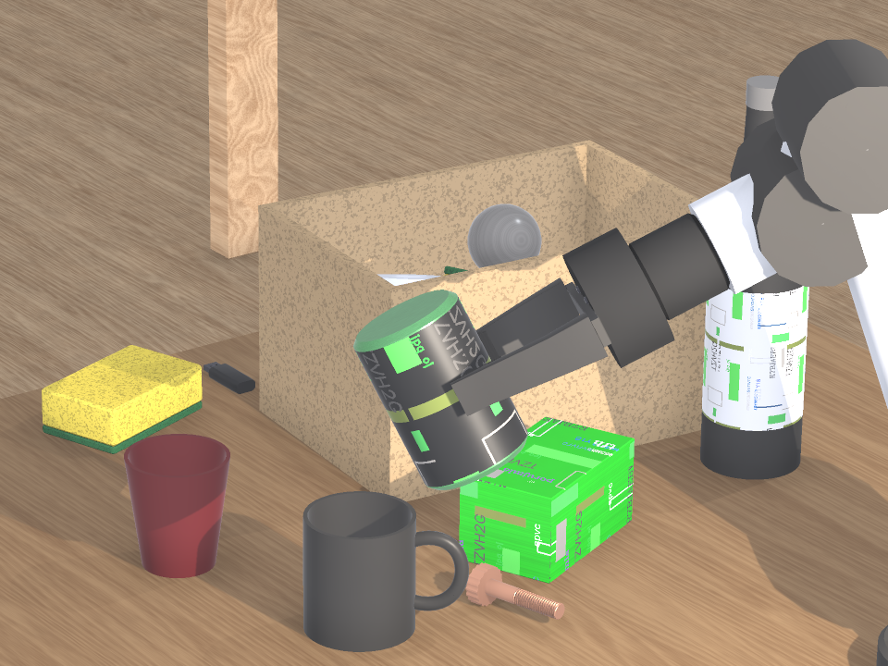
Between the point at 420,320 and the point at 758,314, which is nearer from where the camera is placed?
the point at 420,320

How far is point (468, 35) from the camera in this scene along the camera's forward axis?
608.8cm

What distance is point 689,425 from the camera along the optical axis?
119.83 inches

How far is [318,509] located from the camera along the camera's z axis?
272.6cm

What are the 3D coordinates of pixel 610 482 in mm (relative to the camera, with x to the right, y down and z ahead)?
(119, 107, 2853)

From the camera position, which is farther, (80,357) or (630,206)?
(80,357)

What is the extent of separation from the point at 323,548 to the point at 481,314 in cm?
29.4

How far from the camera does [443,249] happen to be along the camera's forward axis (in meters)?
3.106

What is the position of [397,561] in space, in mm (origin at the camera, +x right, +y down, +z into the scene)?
(-32, 154, 2686)

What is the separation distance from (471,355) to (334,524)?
0.917 ft

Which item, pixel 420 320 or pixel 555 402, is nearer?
pixel 420 320

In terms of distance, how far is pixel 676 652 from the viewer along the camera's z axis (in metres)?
2.706

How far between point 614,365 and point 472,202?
20.5 cm

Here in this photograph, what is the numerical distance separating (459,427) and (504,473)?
316 mm

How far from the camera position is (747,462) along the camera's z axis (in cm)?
296.3

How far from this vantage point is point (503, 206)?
3023 mm

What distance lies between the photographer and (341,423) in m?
2.960
